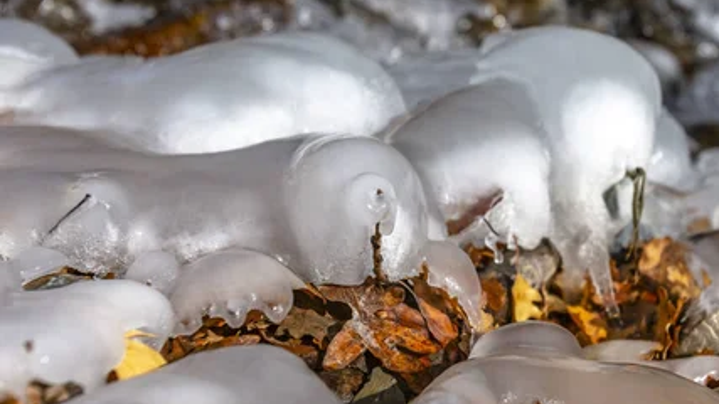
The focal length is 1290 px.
Question: How far does the camera sit from pixel column 24, row 354?
(A) 38 inches
(B) 21 inches
(C) 12 inches
(D) 6 inches
Answer: (B) 21 inches

Question: Need depth of the ice-coated stone near column 583, row 128 from the camera.
(A) 10 inches
(B) 17 inches
(C) 31 inches
(D) 6 inches
Answer: (C) 31 inches

Question: Estimate, in the real 3D scene, the distance from pixel column 24, row 354 to pixel column 308, row 315.
(A) 1 inch
(B) 3 inches
(C) 6 inches
(D) 2 inches
Answer: (C) 6 inches

